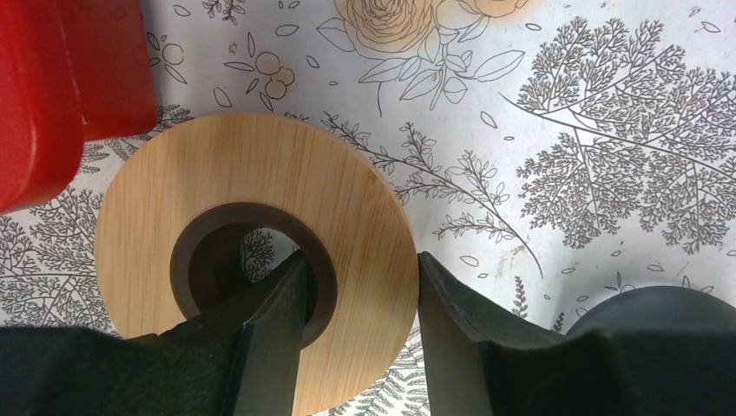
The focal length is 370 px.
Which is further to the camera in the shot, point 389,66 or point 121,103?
point 389,66

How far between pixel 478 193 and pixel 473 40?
0.060 m

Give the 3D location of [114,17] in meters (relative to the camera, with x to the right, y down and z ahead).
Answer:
(-0.082, -0.063, 0.119)

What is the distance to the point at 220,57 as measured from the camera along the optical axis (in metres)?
0.143

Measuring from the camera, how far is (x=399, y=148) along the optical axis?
150 mm

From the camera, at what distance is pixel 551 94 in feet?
0.476

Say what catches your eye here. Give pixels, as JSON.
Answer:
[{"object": "round bamboo ring", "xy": [252, 165]}]

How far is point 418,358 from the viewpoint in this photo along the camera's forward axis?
173 millimetres

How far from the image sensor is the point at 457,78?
5.67 inches

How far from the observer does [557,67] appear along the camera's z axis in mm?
143

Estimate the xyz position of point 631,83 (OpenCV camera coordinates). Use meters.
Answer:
(0.102, -0.050, 0.144)

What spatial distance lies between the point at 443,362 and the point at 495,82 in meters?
0.106

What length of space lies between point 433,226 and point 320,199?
2.20 inches

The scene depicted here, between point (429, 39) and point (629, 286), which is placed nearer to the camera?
point (429, 39)

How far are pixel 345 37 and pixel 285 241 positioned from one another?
0.085 meters

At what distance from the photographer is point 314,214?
0.125m

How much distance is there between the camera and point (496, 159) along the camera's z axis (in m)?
0.151
